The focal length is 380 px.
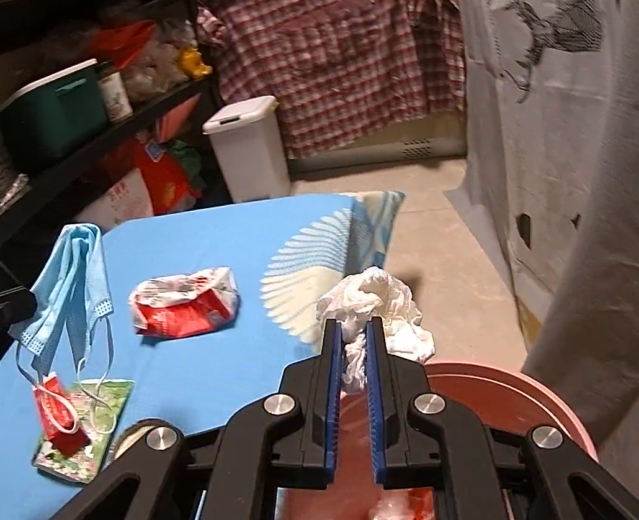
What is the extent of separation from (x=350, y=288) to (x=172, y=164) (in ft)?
3.460

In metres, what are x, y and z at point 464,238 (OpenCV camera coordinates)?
(0.366, -0.052, 0.918)

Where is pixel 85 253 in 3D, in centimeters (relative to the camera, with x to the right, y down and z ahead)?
(-15.5, -0.2, 21.7)

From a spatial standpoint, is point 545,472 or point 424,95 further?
point 424,95

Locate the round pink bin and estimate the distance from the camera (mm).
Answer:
(514, 391), 294 mm

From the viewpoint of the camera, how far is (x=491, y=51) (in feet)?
1.522

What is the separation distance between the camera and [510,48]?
15.31 inches

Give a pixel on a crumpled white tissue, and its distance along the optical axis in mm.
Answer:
[375,310], 127 mm

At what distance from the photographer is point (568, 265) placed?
29.0 cm

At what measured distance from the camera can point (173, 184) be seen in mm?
1033

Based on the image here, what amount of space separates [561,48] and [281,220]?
418 mm

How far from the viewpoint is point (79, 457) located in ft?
0.841

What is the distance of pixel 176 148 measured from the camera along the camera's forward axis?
3.741 feet

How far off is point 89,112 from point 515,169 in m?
0.837

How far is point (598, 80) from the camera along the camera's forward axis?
25.9cm

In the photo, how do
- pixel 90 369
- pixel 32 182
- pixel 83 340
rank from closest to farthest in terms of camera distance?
pixel 83 340 < pixel 90 369 < pixel 32 182

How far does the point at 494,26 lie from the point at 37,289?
1.887 feet

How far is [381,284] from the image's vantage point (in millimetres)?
138

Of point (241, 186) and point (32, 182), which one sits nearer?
point (32, 182)

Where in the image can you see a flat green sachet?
[83,408]
